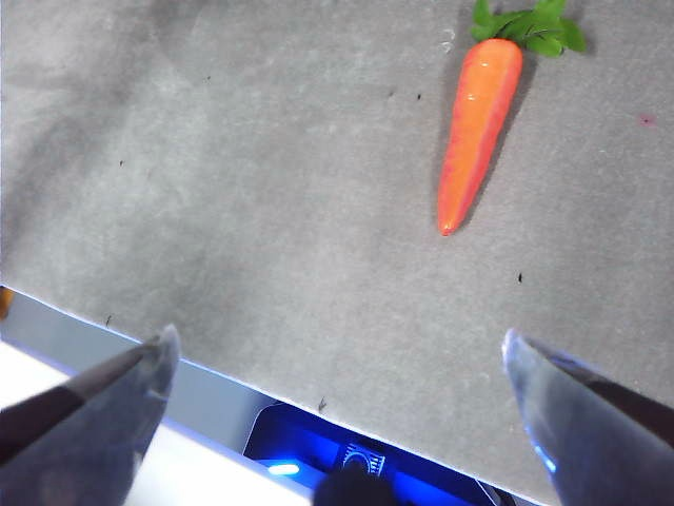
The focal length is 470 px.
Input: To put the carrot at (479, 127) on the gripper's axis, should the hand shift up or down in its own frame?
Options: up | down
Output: up
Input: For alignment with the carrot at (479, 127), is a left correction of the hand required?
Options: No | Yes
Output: No
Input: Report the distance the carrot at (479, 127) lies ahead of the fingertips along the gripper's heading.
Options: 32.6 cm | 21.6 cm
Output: 21.6 cm
